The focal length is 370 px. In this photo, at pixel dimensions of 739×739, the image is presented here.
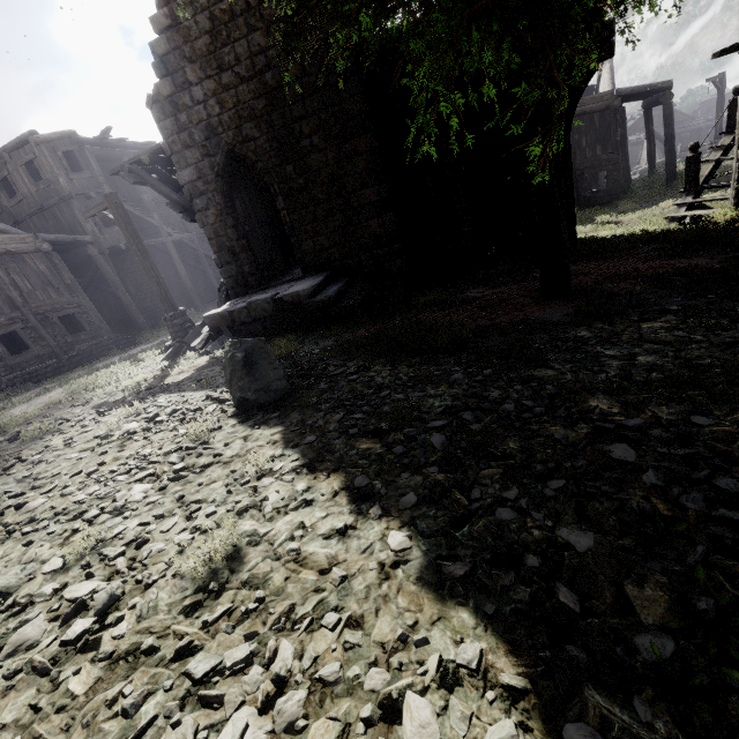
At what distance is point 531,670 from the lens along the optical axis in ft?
5.17

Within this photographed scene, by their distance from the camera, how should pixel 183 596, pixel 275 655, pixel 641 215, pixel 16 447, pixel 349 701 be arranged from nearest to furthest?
pixel 349 701
pixel 275 655
pixel 183 596
pixel 16 447
pixel 641 215

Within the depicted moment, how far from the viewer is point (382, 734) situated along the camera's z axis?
1.48 m

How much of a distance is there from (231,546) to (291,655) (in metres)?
1.04

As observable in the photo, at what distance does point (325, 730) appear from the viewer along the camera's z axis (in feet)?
5.03

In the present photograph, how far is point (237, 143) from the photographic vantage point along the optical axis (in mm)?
10461

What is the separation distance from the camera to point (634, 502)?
2248mm

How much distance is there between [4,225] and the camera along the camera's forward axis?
16.9 metres

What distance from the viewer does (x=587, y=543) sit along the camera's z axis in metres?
2.05

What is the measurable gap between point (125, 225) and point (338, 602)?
40.2ft

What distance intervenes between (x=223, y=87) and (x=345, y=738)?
12.9m

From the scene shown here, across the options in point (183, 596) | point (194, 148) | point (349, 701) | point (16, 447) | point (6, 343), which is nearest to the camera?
point (349, 701)

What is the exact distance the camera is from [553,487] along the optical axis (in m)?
2.49

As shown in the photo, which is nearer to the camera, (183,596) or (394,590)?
(394,590)

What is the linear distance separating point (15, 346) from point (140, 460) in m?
19.2

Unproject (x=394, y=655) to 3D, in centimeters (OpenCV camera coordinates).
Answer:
(12, 135, 175)

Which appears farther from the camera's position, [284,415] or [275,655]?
[284,415]

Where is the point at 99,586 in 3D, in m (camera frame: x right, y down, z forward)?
(-1.84, 1.48, 2.52)

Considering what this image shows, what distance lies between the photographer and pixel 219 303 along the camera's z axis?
1320 centimetres

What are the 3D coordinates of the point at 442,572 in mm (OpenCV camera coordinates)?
(409, 1129, 2059)

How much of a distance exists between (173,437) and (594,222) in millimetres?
19357

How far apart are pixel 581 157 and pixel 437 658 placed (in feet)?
84.7

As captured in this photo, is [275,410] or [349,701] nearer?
[349,701]
